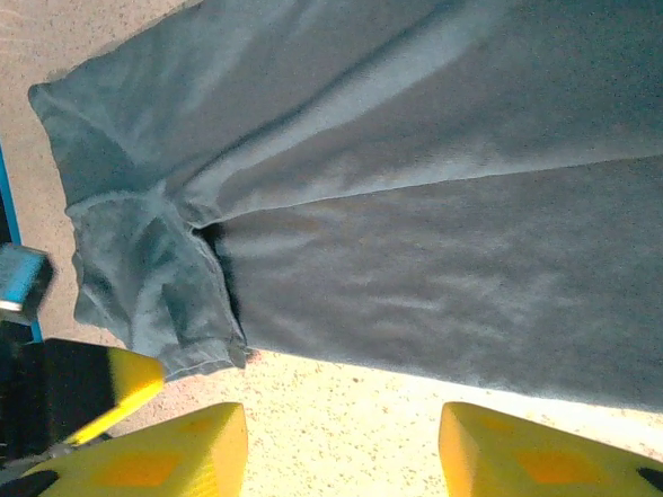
Need depth of pixel (395, 23) from the camera.
(A) 785 millimeters
(B) 398 millimeters
(C) 201 millimeters
(D) 1551 millimeters
(C)
Of pixel (189, 91) and pixel (529, 258), which lies nearer to the camera?
(A) pixel (529, 258)
(B) pixel (189, 91)
(A)
Camera-to-pixel (376, 113) range?
(A) 216 millimeters
(B) 440 millimeters
(A)
What is the direct line distance between pixel (376, 113) and pixel (239, 121)?
(A) 101 millimeters
(B) 50 millimeters
(A)
